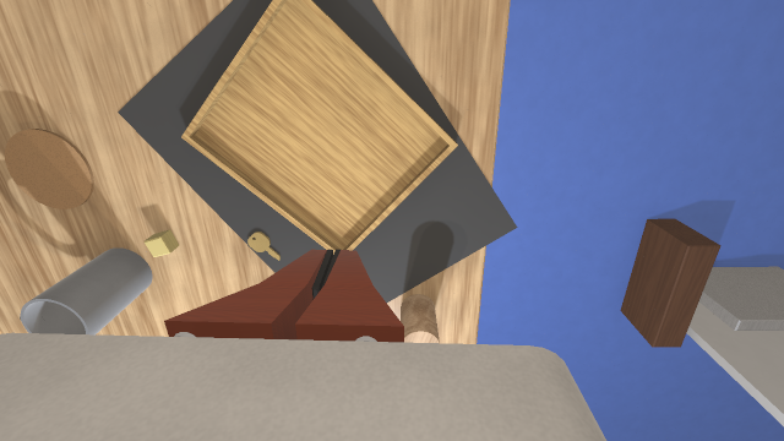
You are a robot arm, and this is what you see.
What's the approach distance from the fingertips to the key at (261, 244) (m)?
Approx. 0.27 m.

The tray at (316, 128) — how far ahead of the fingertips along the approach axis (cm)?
Still 27 cm.

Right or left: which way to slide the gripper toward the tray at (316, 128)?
Left!

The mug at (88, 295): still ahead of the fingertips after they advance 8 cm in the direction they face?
Yes

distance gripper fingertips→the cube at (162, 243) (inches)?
The fingertips are 15 in from the cube at (162, 243).

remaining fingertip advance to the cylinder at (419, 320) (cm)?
23 cm from the fingertips.

